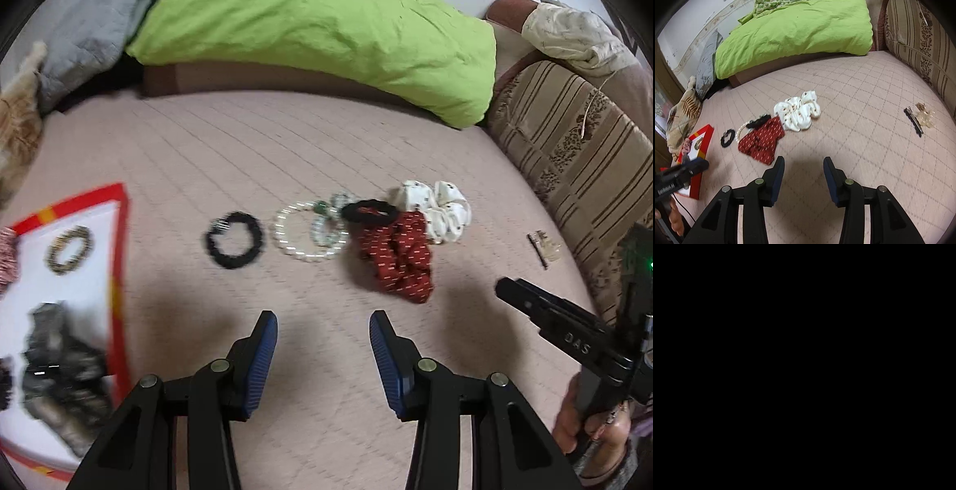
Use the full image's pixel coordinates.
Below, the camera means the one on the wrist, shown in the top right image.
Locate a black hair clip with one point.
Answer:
[913, 122]

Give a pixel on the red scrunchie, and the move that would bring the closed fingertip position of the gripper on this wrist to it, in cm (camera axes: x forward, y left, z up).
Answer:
(762, 143), offset (6.0, 7.2, 1.4)

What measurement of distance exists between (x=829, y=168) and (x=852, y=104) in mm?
164

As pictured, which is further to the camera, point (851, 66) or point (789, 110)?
point (851, 66)

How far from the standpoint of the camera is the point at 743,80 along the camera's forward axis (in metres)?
0.523

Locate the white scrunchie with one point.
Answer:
(800, 113)

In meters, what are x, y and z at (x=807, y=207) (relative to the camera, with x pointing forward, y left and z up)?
(0.133, -0.005, -0.106)

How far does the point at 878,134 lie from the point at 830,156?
87mm

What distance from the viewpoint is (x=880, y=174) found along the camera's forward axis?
12.6 centimetres

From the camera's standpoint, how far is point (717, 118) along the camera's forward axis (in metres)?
0.371

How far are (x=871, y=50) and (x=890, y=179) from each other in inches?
20.89

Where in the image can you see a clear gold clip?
(924, 116)

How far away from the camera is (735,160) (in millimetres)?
220

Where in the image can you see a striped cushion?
(918,37)

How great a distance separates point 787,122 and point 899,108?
22.6cm

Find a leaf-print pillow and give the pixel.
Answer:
(683, 116)

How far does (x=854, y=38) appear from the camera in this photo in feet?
0.888

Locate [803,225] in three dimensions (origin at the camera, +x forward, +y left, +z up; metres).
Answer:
(0.117, 0.000, -0.128)

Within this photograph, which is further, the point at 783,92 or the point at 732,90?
the point at 732,90

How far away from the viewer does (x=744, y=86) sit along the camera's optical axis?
0.466 m

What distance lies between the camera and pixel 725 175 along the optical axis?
0.203m

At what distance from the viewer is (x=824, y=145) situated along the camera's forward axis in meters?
0.183

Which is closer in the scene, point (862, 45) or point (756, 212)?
point (756, 212)
